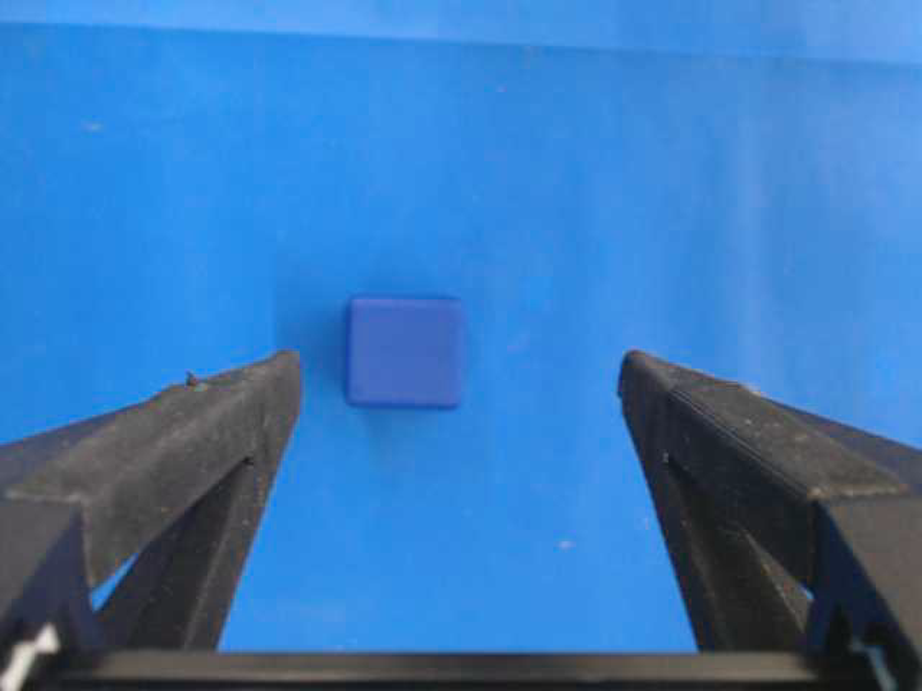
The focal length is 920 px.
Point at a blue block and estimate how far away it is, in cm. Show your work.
Pixel: (404, 351)
Opposite edges: (346, 352), (464, 352)
Apparent span = 464 - 346 = 118 px
True span ≈ 3.8 cm
Depth = focal length * true span / apparent span = 920 * 3.8 / 118 = 29.6 cm
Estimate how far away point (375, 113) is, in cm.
34.1
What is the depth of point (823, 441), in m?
0.108
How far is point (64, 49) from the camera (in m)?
0.337
